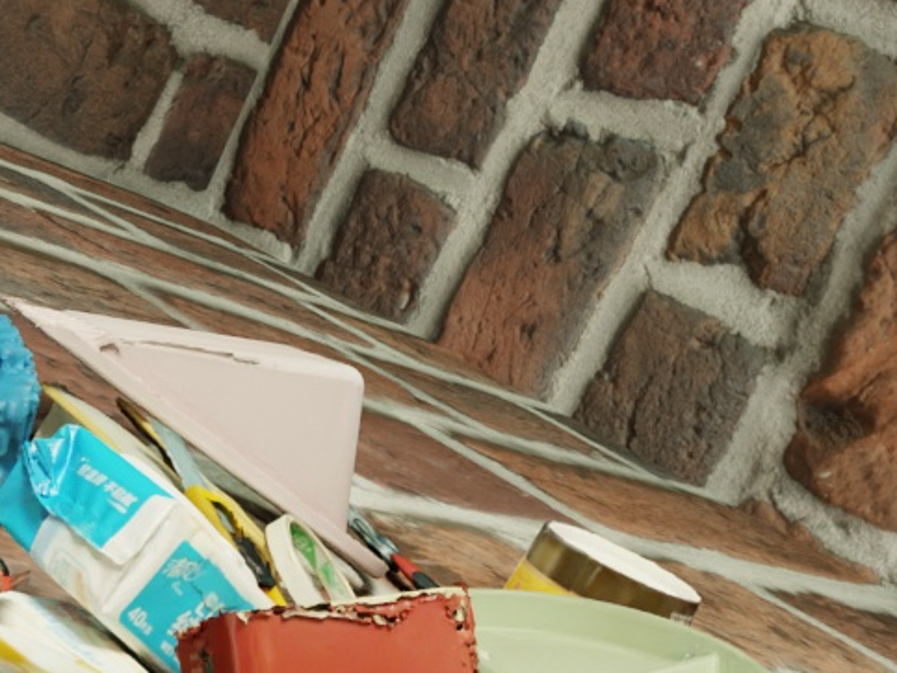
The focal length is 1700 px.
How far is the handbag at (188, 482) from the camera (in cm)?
98.7
